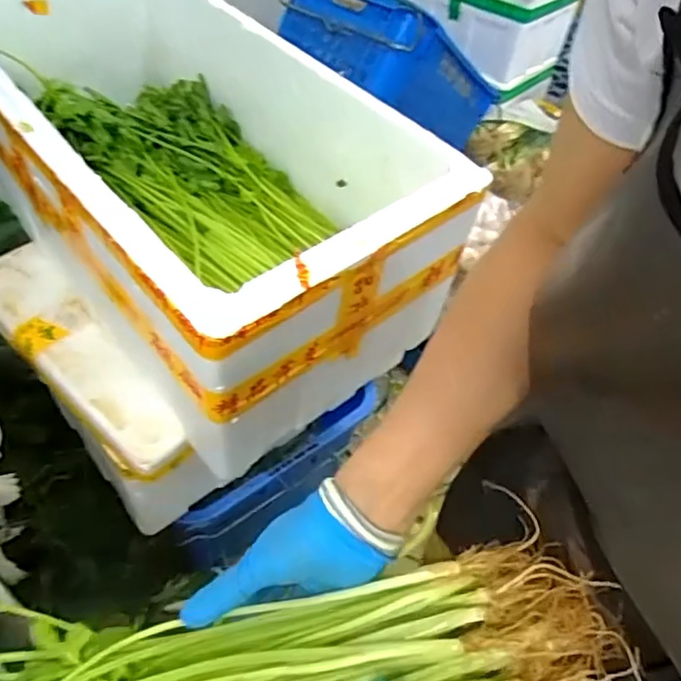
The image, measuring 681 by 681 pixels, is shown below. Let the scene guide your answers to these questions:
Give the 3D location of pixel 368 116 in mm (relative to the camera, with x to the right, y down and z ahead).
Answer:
(33, -275, 722)

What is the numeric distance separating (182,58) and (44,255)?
39.6 centimetres

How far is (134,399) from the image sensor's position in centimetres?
78.0

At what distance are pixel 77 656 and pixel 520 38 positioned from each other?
6.532 feet

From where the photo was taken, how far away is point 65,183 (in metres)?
0.59

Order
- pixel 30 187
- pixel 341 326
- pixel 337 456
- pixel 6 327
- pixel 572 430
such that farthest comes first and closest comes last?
pixel 337 456 → pixel 6 327 → pixel 30 187 → pixel 341 326 → pixel 572 430

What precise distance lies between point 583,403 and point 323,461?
915mm

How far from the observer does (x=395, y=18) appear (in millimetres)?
1249

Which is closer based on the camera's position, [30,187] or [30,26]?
[30,187]

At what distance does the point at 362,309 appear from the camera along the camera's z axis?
655 mm

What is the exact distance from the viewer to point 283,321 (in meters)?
0.55

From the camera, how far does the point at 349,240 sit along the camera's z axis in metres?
0.58

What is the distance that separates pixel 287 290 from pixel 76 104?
60.4 centimetres

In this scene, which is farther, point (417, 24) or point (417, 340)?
point (417, 24)

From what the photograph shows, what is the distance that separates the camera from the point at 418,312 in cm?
85.0

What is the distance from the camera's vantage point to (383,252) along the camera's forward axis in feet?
1.94

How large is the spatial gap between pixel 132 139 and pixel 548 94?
73.94 inches

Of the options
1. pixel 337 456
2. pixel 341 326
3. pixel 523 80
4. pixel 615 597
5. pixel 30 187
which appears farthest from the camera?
pixel 523 80

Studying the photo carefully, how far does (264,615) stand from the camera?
16.31 inches

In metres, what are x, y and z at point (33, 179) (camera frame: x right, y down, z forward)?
(-0.366, -0.192, 0.685)

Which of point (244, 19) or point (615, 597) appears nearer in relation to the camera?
point (615, 597)

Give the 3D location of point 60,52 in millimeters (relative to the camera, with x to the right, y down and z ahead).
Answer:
(-451, -465, 918)

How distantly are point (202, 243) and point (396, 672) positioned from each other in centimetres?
59.4
